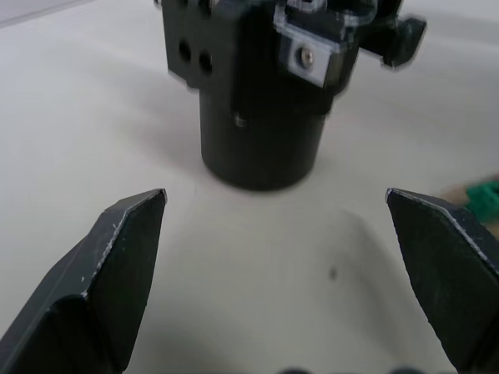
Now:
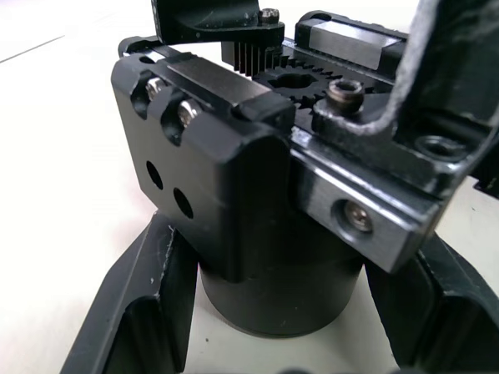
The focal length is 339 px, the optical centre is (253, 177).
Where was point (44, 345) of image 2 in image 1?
[114, 188]
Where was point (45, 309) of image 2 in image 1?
[114, 170]
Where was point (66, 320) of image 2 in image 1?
[128, 177]
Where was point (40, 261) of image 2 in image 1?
[109, 144]
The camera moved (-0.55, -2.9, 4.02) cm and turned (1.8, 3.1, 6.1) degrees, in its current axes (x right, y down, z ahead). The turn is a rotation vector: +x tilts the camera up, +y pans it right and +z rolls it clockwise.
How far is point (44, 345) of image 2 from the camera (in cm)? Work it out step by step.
In image 1: (114, 188)
Lens distortion: small
With the camera's turn undone = (114, 188) rotated by (-1.8, -3.1, -6.1) degrees = (94, 215)
Shift in y = 215 - 345 = -130 px
Pixels from centre = 215 - 177 = 38 px
Depth = (focal length * move down - pixels from centre * move ahead) / shift = (339 * (-2.9) - 38 * 4.02) / (-130) = (-983.1 - 152.76) / (-130) = -1135.86 / (-130) = 8.7 cm
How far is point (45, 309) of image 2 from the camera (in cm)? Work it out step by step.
In image 1: (114, 170)
Lens distortion: small
With the camera's turn undone = (114, 170) rotated by (-1.8, -3.1, -6.1) degrees = (93, 197)
Shift in y = 197 - 309 = -112 px
Pixels from centre = 197 - 177 = 20 px
Depth = (focal length * move down - pixels from centre * move ahead) / shift = (339 * (-2.9) - 20 * 4.02) / (-112) = (-983.1 - 80.4) / (-112) = -1063.5 / (-112) = 9.5 cm
